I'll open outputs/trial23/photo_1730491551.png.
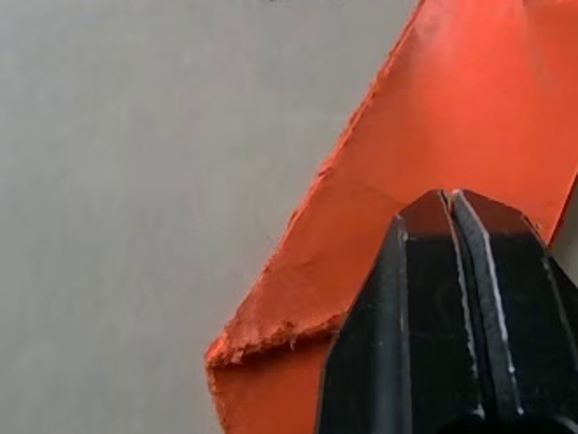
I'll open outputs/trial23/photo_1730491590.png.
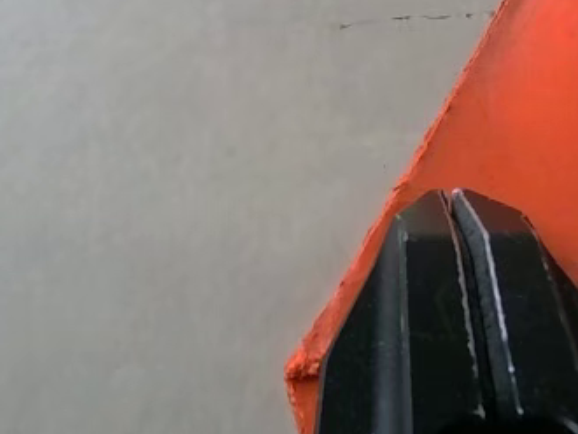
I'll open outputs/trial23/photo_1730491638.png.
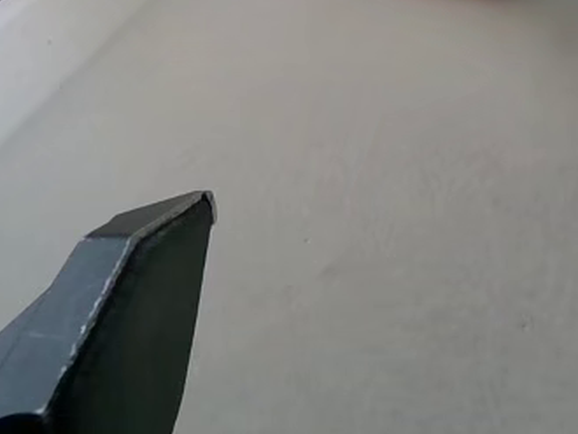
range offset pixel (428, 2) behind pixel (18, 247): 10.5 cm
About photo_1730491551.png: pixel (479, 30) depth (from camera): 11.3 cm
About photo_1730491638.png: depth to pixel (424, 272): 23.5 cm
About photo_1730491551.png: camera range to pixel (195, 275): 10.6 cm
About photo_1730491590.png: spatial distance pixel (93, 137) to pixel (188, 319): 3.9 cm
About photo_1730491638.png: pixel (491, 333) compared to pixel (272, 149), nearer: Pixel (491, 333)
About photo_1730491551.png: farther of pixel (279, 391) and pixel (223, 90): Pixel (223, 90)
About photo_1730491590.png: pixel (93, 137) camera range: 12.6 cm
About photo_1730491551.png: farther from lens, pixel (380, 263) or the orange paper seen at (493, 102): The orange paper seen at (493, 102)
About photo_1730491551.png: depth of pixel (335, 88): 11.6 cm
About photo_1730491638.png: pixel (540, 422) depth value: 19.7 cm
